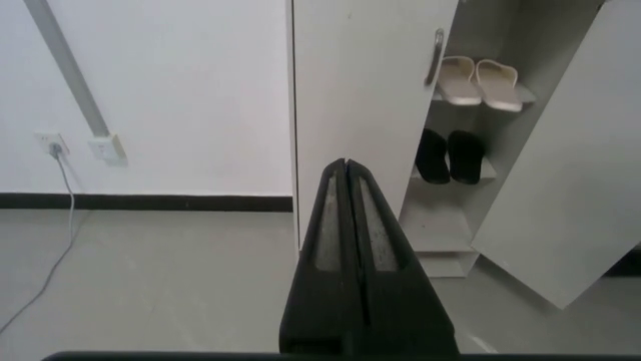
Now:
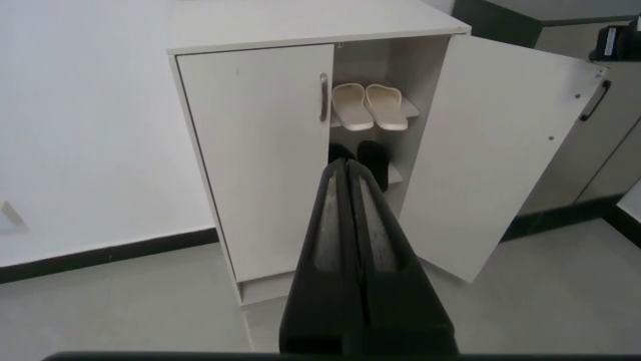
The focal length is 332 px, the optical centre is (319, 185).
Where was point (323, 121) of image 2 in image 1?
[427, 86]
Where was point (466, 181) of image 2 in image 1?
[581, 183]
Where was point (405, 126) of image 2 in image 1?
[518, 108]
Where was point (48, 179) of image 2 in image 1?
[152, 120]
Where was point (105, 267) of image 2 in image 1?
[183, 214]
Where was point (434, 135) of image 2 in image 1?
[550, 125]
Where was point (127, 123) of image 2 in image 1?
[228, 76]
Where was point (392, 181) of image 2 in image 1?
[484, 176]
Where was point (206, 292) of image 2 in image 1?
[268, 256]
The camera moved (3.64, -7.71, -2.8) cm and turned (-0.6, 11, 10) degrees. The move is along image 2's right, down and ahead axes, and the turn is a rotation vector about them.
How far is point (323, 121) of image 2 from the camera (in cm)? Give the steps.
In image 1: (427, 86)
Lens distortion: small
Corrected for the turn = (427, 86) rotated by (0.6, -11, -10) degrees = (342, 75)
Shift in y = 75 - 121 = -46 px
Pixels from centre = 75 - 185 = -110 px
Depth = (focal length * move down - pixels from centre * move ahead) / shift = (332 * (-7.71) - (-110) * (-2.8)) / (-46) = (-2559.72 - 308) / (-46) = -2867.72 / (-46) = 62.3 cm
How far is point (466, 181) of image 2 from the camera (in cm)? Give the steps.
In image 1: (581, 183)
Lens distortion: small
Corrected for the turn = (581, 183) rotated by (0.6, -11, -10) degrees = (487, 145)
Shift in y = 145 - 181 = -36 px
Pixels from centre = 145 - 185 = -40 px
Depth = (focal length * move down - pixels from centre * move ahead) / shift = (332 * (-7.71) - (-40) * (-2.8)) / (-36) = (-2559.72 - 112) / (-36) = -2671.72 / (-36) = 74.2 cm
